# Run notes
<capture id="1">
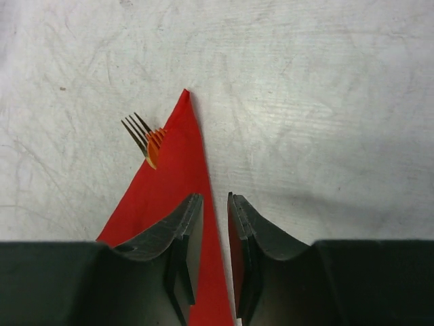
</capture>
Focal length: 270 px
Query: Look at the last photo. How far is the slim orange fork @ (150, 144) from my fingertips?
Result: 13cm.
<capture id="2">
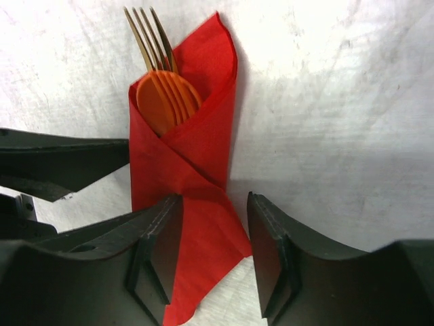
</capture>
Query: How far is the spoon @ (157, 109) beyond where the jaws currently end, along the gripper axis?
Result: Something like 3cm.
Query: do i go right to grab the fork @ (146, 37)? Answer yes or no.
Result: No
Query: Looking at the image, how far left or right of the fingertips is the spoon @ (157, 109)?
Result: About 3cm to the left.
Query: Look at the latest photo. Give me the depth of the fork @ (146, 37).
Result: It's roughly 15cm from the lens.
